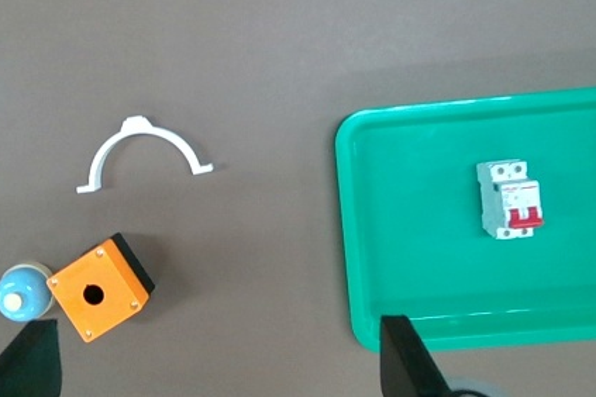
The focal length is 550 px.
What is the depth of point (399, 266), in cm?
60.0
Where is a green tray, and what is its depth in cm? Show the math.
Position in the image: (592, 278)
Edge pixels: (495, 97), (516, 344)
Apparent size = sqrt((516 - 495)^2 + (344 - 97)^2) = 248 px
Physical size: about 26.2 cm
Distance from the camera = focal length * physical size / apparent size = 550 * 26.2 / 248 = 58.1 cm
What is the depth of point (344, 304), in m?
0.608
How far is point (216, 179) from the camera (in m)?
0.606
